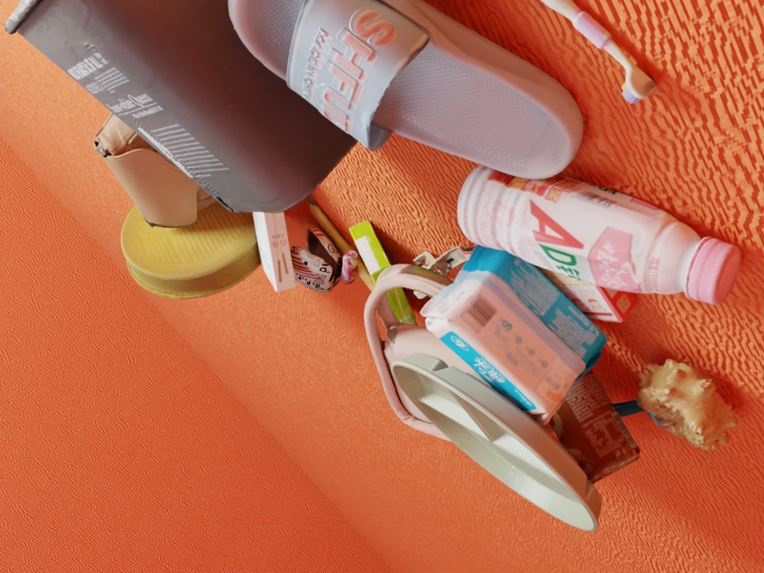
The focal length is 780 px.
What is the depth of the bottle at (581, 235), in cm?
54.4
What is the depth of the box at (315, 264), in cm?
100.5
